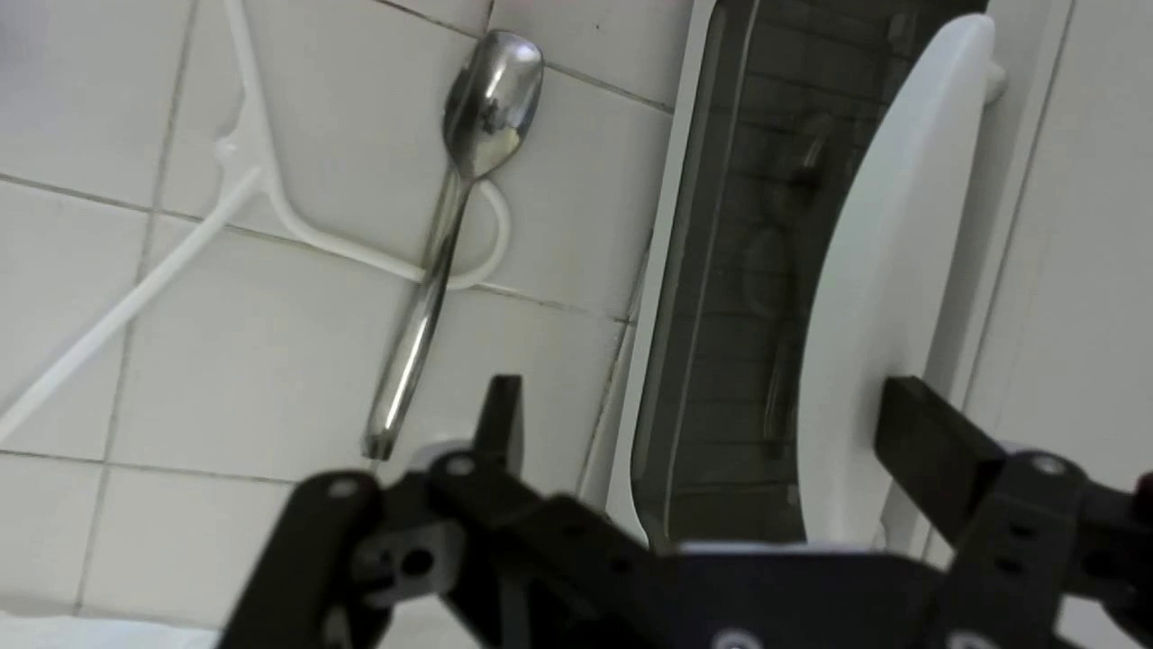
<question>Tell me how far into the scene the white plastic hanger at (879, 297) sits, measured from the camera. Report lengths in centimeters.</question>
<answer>15.5</answer>
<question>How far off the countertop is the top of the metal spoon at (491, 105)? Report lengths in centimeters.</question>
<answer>2.9</answer>
